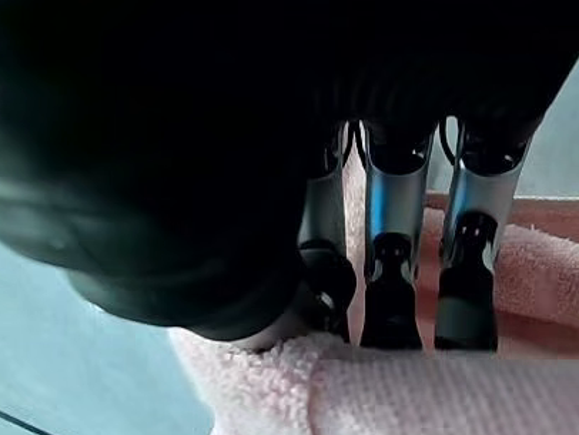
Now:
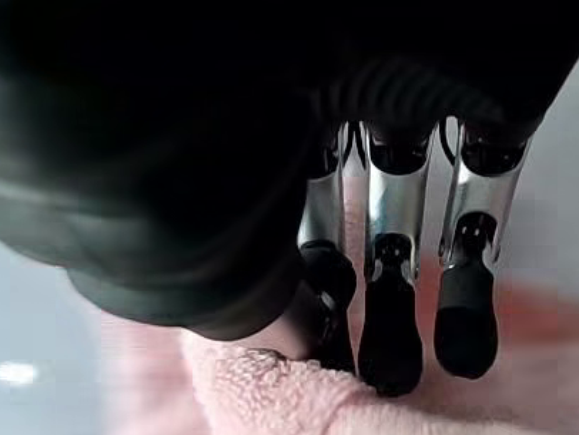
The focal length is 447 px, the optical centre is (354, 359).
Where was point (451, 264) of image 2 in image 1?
on the gripper
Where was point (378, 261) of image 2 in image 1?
on the gripper
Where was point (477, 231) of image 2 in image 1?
on the gripper
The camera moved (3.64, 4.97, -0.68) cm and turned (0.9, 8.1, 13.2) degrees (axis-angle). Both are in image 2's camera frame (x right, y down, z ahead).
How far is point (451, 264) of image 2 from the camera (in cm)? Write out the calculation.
In image 1: it moves with the camera, so can't triangulate
Depth by eye ≈ 14.4 cm
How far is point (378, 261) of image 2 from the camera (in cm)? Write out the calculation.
In image 1: it moves with the camera, so can't triangulate
Depth by eye ≈ 14.0 cm
